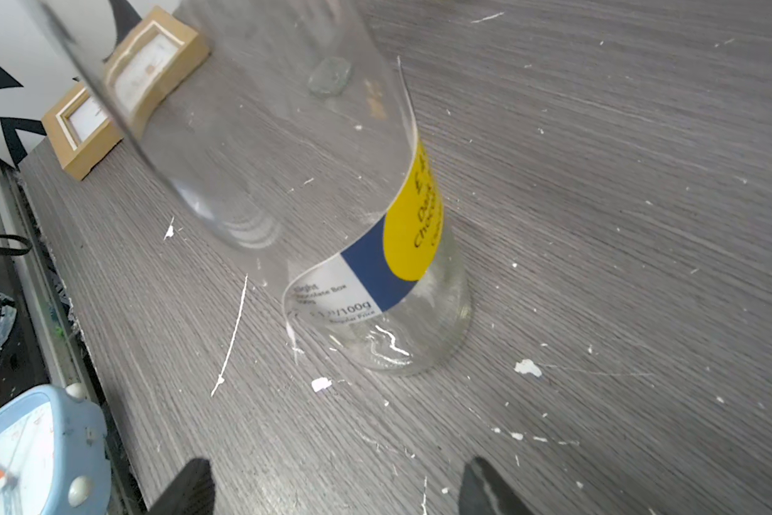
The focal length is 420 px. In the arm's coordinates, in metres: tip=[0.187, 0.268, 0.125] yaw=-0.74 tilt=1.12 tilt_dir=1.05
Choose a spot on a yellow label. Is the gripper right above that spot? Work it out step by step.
Yellow label: at (418, 209)
Spot straight below the gripper: (454, 512)
Error right in the image: about 0.021 m, ignoring height (the point only appears left of the landing spot because of the viewpoint)
Error up in the image: about 0.071 m
Image right, in the arm's axes = (cos(yaw), sin(yaw)) = (cos(-0.74), sin(-0.74)) = (0.738, -0.674)
Image up, in the arm's axes = (-sin(yaw), cos(yaw)) = (0.674, 0.738)
Move = error right * image right + error up * image up = 0.021 * (0.738, -0.674) + 0.071 * (0.674, 0.738) = (0.063, 0.038) m
New position = tip + move = (0.187, 0.268) + (0.063, 0.038) = (0.250, 0.306) m
Distance to move = sqrt(0.063^2 + 0.038^2) = 0.074 m
Lined up (within 0.02 m)? 0.074 >= 0.02, so no
